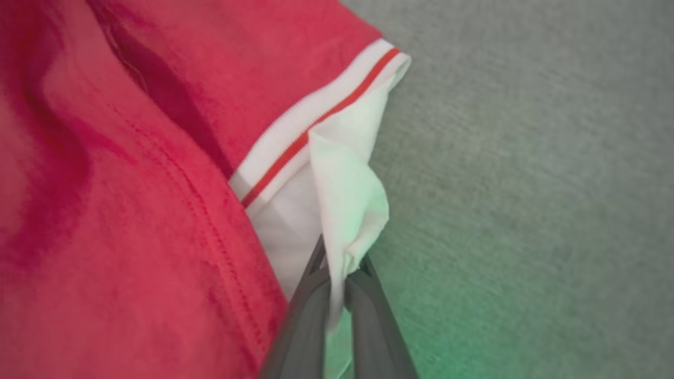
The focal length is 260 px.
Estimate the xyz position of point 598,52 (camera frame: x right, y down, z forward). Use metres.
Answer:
(0.127, -0.066, 0.121)

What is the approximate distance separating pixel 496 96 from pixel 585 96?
42mm

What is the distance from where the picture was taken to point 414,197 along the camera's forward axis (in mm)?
115

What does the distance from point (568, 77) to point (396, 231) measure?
0.110 metres

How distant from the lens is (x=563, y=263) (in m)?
0.108

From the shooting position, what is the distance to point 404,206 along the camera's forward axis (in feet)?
0.378

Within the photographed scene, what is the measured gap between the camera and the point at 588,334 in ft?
0.344

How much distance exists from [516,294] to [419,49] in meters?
0.118

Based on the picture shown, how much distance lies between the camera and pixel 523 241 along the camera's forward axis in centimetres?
11.0

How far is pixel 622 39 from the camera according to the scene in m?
0.121

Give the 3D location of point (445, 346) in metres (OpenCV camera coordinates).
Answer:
(0.046, 0.066, 0.108)

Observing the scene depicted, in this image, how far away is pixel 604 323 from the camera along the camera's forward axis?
0.105 meters

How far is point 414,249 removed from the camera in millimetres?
113

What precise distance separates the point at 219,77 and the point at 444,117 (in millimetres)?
102

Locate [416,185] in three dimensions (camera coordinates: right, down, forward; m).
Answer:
(0.035, -0.002, 0.116)

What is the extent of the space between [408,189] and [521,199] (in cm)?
4.8

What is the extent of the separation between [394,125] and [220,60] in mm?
82

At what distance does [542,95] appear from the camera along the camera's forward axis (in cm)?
11.8
